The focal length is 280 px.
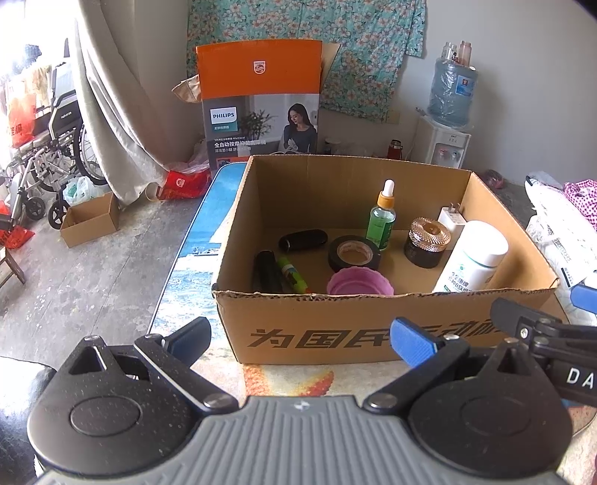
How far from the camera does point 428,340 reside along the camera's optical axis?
3.96 inches

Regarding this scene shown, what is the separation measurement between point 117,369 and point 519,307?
0.611 feet

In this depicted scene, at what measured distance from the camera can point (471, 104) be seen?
1212 millimetres

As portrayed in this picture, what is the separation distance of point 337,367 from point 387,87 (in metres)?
1.668

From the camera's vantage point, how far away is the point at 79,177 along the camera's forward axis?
117.7cm

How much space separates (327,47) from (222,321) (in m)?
1.018

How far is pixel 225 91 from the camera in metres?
0.860

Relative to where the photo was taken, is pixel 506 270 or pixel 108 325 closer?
pixel 506 270

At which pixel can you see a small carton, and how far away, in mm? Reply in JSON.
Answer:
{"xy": [90, 220], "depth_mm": 1027}

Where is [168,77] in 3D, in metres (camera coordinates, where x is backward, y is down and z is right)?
(-1.123, -0.935, -0.697)

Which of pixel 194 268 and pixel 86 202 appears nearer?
pixel 194 268

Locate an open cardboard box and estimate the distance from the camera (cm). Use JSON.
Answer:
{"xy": [373, 328], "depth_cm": 20.3}

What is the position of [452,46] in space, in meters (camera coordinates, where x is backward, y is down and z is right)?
(-1.048, -1.162, 0.842)

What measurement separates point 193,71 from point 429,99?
145.1 centimetres

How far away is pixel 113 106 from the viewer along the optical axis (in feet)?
2.837

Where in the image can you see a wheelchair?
(49, 149)

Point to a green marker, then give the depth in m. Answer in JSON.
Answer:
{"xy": [291, 272], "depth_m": 0.323}

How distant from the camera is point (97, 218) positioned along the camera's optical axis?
3.421 feet

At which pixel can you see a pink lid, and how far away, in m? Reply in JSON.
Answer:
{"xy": [360, 284], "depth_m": 0.317}

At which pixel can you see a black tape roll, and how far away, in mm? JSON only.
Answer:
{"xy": [355, 254], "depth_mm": 357}

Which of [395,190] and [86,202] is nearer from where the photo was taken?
[395,190]

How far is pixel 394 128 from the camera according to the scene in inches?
62.03

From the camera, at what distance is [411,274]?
345 millimetres
